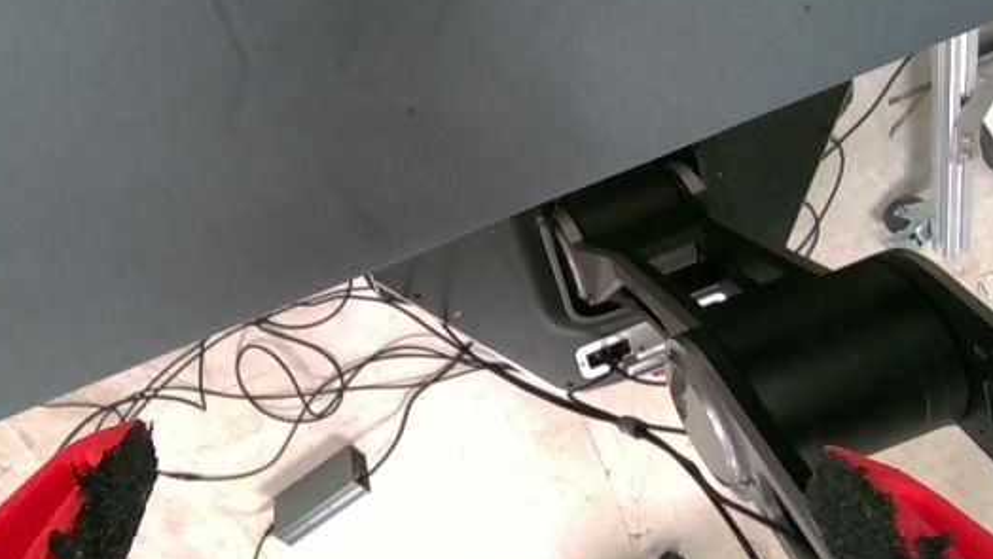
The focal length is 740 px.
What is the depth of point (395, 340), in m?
1.347
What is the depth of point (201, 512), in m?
1.496
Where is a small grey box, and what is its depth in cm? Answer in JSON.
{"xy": [317, 495], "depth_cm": 144.7}
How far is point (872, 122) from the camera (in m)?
1.266
